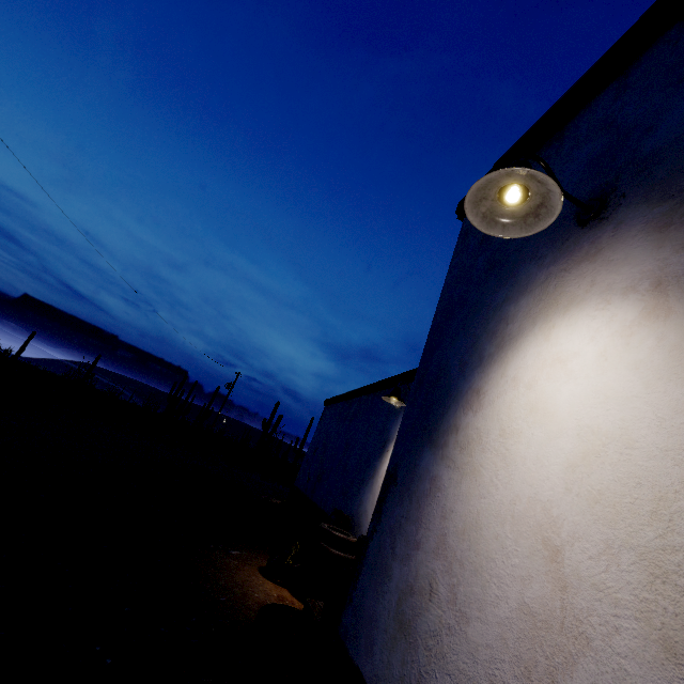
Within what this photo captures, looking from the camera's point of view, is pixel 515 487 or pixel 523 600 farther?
pixel 515 487

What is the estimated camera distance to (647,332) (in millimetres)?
1357

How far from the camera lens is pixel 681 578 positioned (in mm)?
960

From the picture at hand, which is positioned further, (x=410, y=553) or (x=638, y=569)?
(x=410, y=553)

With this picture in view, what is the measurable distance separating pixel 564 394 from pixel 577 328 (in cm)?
35

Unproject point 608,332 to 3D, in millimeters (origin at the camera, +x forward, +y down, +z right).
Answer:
(1517, -40, 1182)

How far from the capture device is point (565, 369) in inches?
64.7

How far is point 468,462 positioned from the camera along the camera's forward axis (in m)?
1.99

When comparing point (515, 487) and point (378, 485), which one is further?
point (378, 485)

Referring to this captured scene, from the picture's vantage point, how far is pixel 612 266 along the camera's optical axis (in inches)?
65.2

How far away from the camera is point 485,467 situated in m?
1.85

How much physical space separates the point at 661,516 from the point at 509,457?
680 mm

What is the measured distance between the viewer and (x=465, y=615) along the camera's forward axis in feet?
5.10

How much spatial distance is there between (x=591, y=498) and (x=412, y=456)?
142 cm

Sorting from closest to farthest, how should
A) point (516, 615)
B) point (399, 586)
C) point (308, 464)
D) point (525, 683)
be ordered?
point (525, 683), point (516, 615), point (399, 586), point (308, 464)

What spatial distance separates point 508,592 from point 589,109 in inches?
122

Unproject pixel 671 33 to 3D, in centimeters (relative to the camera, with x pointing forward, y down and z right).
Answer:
(201, -181, 193)

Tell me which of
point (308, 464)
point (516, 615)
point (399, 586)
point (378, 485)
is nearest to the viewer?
point (516, 615)

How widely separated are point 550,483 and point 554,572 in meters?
0.33

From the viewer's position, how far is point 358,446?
843 cm

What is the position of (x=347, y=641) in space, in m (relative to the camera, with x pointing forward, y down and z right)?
(2.31, 2.03, 0.04)

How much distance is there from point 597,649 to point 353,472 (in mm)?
7251

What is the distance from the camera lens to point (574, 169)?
2.31m
